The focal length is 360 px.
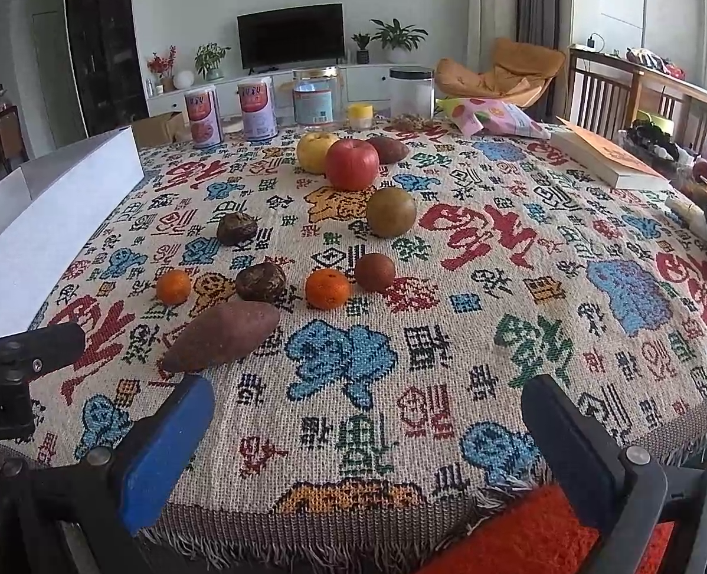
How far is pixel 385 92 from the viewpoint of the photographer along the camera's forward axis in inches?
102.12

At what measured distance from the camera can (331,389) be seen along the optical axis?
0.724 feet

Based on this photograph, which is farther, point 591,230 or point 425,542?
point 591,230

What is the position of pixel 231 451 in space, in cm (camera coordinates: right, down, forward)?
(-7.1, 9.6, 18.8)

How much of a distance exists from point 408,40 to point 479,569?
10.209ft

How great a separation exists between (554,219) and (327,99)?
1.471 feet

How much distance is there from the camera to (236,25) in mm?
2299

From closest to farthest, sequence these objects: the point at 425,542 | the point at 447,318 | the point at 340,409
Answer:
1. the point at 425,542
2. the point at 340,409
3. the point at 447,318

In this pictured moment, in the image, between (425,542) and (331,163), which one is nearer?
(425,542)

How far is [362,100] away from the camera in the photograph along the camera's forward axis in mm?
2632

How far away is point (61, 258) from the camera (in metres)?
0.332

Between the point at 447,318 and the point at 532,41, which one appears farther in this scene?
the point at 532,41

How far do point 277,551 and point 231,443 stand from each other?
0.227 feet

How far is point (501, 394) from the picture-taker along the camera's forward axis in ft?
0.676

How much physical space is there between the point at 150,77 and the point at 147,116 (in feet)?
1.189

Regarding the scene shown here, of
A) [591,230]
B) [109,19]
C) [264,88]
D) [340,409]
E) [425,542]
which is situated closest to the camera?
[425,542]

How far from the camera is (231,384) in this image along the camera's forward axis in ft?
0.734

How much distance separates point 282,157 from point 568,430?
55.0cm

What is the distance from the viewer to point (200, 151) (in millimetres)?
616

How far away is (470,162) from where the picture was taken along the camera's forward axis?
19.34 inches

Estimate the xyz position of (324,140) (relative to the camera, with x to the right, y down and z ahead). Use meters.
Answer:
(-0.039, -0.194, 0.453)

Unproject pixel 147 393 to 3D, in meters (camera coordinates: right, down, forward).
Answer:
(-0.145, 0.076, 0.219)

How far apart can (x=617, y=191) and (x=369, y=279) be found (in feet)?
1.409
